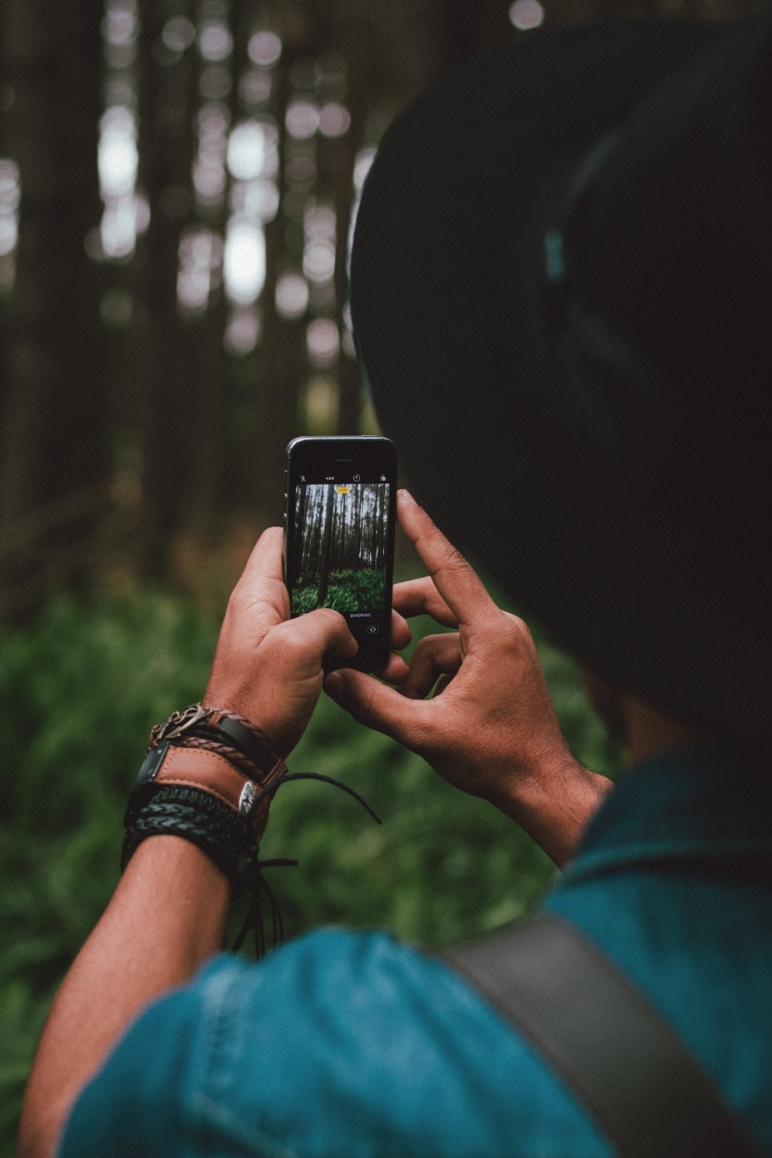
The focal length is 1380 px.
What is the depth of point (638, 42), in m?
0.598
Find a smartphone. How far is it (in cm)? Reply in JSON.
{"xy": [342, 535], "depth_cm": 72.8}
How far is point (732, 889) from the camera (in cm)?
47.5
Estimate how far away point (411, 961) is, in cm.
47.2
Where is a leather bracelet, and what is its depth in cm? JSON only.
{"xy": [202, 779], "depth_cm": 62.4}
